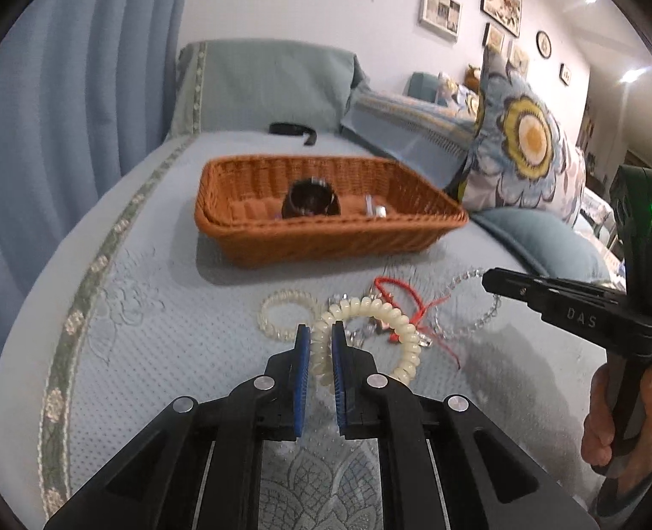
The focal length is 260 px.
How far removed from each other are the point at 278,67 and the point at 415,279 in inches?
42.53

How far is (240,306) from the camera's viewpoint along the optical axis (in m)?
0.20

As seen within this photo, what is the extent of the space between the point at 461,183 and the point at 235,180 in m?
0.44

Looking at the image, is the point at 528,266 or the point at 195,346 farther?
the point at 528,266

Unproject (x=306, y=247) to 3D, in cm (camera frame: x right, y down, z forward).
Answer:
(-1.7, -1.6, 23.2)

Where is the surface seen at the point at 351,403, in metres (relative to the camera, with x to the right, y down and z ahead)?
(0.008, 0.041, 0.070)

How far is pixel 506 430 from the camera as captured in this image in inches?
5.29

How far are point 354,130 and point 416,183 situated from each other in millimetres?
735

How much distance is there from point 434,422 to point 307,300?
0.17 metres

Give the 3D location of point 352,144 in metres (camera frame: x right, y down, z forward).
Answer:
(0.098, -0.445, 0.891)

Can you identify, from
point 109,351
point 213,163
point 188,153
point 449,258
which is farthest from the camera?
point 188,153

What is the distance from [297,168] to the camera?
344 millimetres

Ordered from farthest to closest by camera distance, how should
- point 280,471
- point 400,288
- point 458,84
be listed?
point 458,84 → point 400,288 → point 280,471

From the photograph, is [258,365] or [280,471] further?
[258,365]

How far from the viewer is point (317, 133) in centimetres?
95.7

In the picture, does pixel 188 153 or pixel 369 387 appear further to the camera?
pixel 188 153

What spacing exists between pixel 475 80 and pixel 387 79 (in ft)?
2.09

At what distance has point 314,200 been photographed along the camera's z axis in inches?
10.91

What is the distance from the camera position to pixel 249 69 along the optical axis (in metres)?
0.83

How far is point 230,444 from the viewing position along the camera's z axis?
0.158 feet

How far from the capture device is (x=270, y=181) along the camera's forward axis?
0.34m

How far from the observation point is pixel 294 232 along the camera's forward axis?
0.19 m

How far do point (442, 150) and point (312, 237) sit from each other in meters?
0.52
